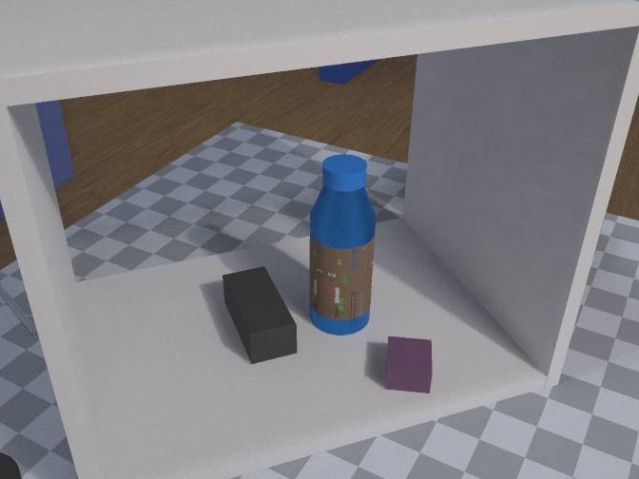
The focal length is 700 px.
At what distance from the camera does the spot at (355, 344) appear? [centimeters] Leave out the unit.
Answer: 51.7
At what distance from the camera does the block at (409, 364) appear? [centimeters] Leave out the unit.
Answer: 47.5
At what distance from the camera does the bottle at (341, 248) appear? [centimeters] Leave out the unit.
Answer: 48.2
At what distance from the camera does the hex key at (7, 299) appear? [centimeters] Leave out the unit.
Answer: 56.6
At what distance from the camera does the box at (260, 315) appear? [centimeters] Leave out the unit.
Answer: 50.0
At what distance from the camera does the spot at (189, 182) appear? [centimeters] Leave out the unit.
Answer: 74.5
Estimate depth: the spot at (72, 418). [centimeters] Leave out the unit.
Answer: 35.9
I want to know how far the spot at (415, 238) is from the camera. [centimeters] Leave out the unit.
Answer: 63.8
